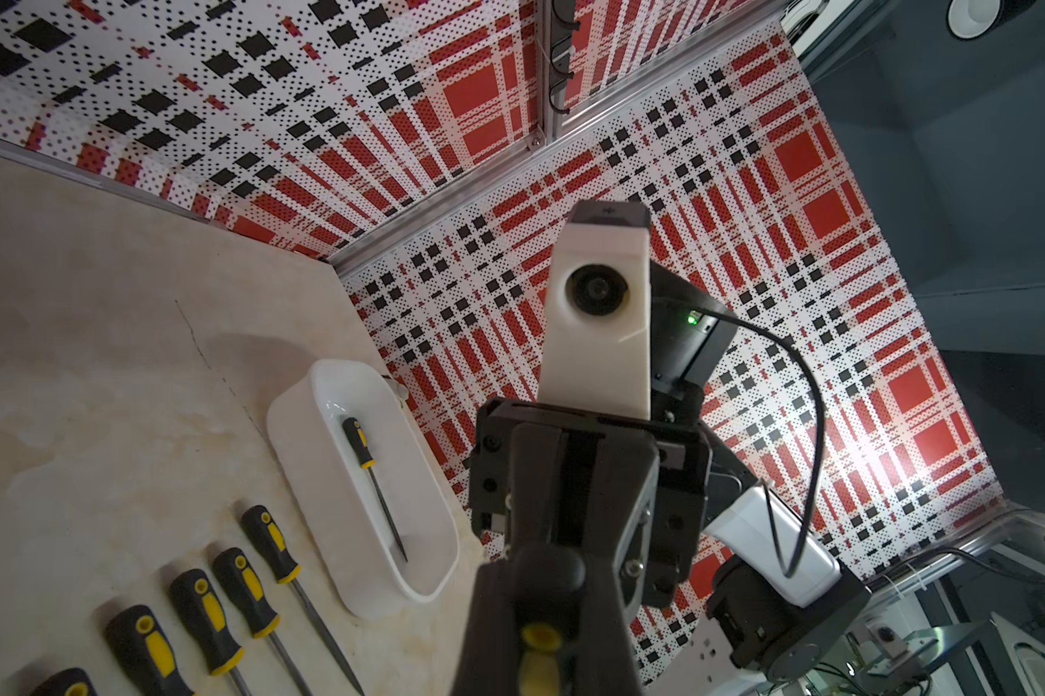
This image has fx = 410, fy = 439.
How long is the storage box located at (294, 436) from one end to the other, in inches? Approx. 8.9 inches
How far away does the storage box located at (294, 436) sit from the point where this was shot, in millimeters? Approx. 373 millimeters
